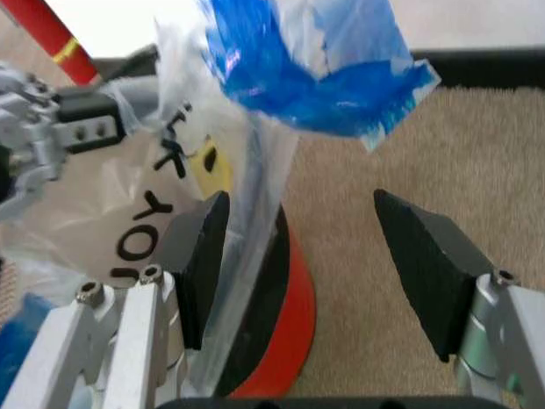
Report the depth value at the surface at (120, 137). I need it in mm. 171
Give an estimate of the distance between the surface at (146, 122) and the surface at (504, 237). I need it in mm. 392
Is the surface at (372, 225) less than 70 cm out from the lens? Yep.
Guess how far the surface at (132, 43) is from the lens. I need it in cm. 70.1
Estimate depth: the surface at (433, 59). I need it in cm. 40.9
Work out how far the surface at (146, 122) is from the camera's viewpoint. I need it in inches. 7.0
